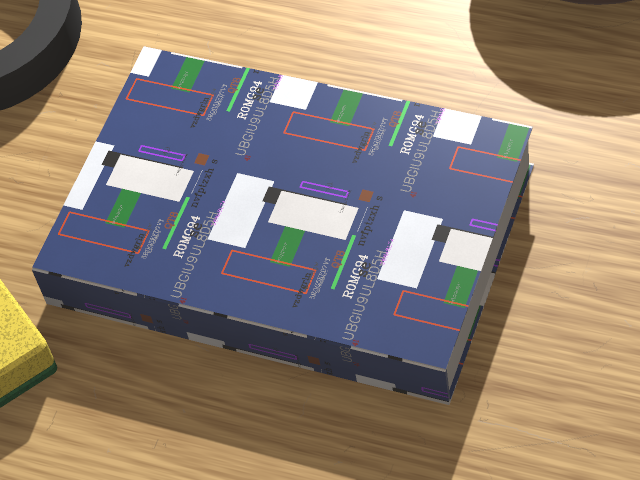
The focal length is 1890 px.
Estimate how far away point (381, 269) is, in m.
0.853
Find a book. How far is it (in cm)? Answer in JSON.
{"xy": [290, 221], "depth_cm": 87.4}
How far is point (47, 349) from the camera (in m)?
0.862
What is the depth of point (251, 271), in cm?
86.1
